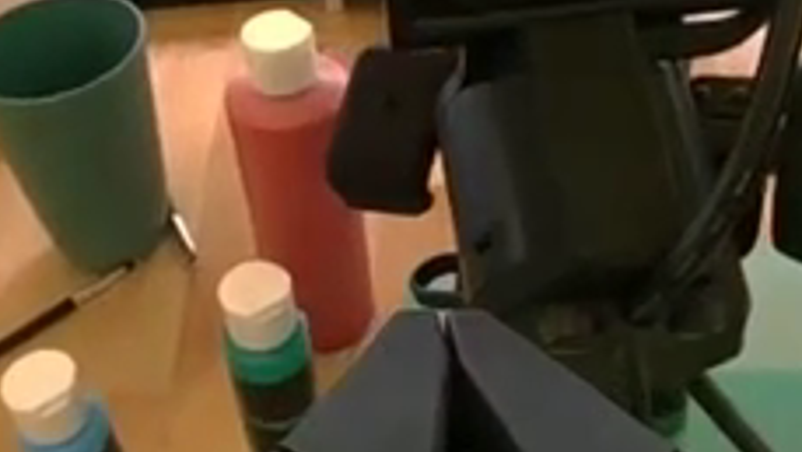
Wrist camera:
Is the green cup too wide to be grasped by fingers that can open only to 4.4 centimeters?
Yes.
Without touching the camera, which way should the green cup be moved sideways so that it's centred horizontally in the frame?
Right.
